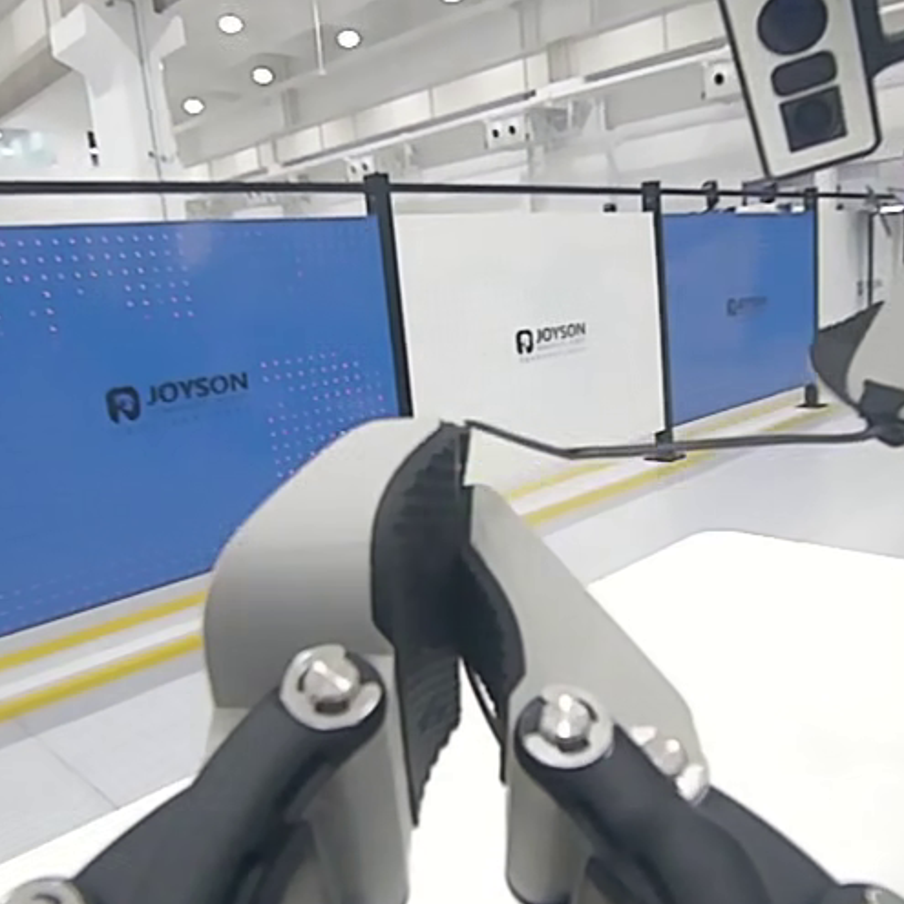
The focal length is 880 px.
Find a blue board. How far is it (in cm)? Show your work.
Position in the image: (79, 406)
Opposite edges: (97, 226), (174, 579)
Size in pixels = sqrt((174 - 97)^2 + (579 - 226)^2) = 361 px
Physical size ≈ 88.9 cm
Depth = focal length * physical size / size in pixels = 880 * 88.9 / 361 = 216.7 cm
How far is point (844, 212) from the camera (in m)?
4.072
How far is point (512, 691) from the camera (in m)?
0.097
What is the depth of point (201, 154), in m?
6.023
